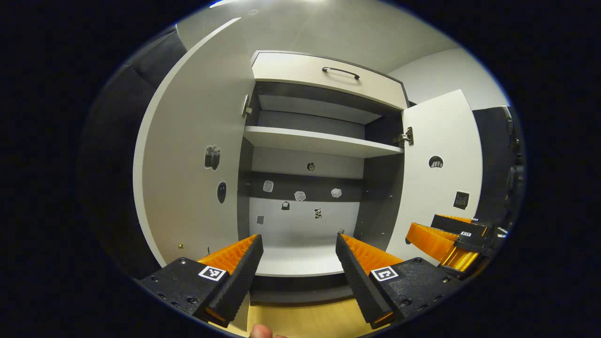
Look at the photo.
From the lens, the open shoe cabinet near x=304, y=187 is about 59.8 centimeters away.
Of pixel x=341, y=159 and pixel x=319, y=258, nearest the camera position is pixel x=319, y=258.
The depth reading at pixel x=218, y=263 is 7.4 centimeters.
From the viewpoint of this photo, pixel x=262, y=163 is 57.0 centimeters away.
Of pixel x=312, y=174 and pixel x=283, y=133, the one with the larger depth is pixel x=312, y=174.
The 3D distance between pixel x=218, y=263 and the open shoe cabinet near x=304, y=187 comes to 52.9 centimeters.
